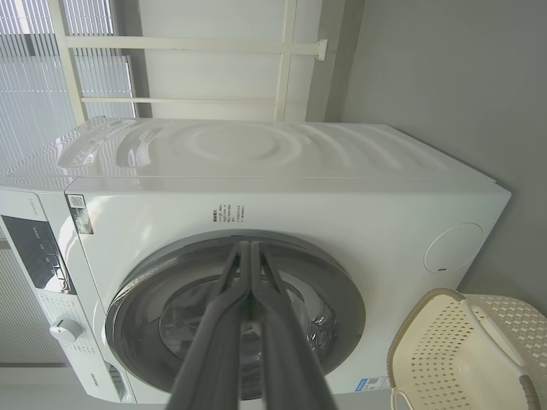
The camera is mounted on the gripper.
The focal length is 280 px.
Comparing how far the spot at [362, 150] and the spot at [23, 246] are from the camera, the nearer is the spot at [23, 246].
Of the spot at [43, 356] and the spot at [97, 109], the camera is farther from the spot at [43, 356].
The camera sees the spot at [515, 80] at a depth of 49.0 cm.
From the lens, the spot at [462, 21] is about 60.2 cm away.
